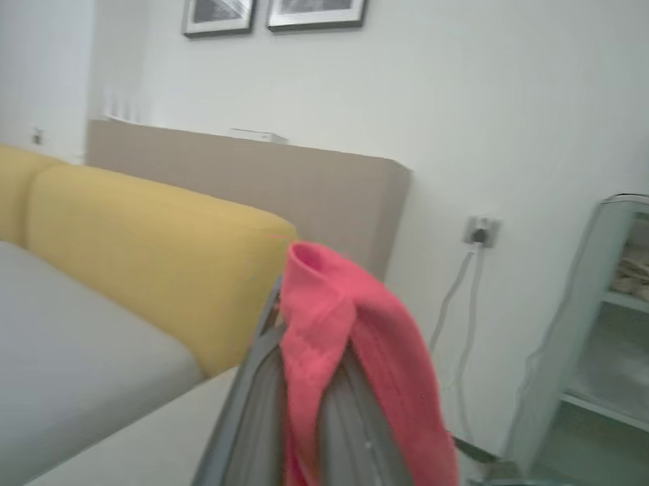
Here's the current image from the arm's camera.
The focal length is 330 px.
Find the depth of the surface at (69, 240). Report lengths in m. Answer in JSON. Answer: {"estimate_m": 1.04}
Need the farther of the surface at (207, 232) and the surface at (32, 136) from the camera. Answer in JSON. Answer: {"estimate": "surface at (32, 136)"}
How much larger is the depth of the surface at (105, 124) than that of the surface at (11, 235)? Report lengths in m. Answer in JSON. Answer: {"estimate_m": 0.20}
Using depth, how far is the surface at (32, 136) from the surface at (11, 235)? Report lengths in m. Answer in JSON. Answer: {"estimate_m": 0.80}
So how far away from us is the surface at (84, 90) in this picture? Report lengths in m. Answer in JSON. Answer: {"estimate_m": 1.44}
